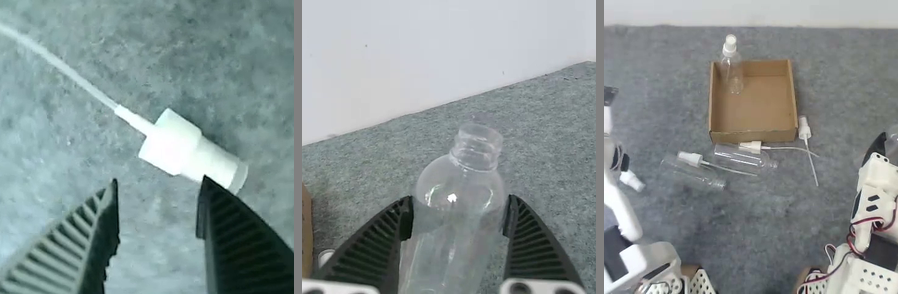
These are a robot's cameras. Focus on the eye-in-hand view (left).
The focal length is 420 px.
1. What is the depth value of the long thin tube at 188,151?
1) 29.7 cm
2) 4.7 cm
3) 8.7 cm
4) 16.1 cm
4
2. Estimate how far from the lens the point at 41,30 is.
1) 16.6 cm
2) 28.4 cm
1
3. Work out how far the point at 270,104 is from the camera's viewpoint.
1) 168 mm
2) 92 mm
1
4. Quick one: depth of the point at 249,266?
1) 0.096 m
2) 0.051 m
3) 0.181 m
1
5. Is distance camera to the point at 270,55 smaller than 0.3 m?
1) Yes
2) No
1
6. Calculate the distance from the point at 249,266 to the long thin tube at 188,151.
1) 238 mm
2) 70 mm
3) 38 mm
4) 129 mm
2
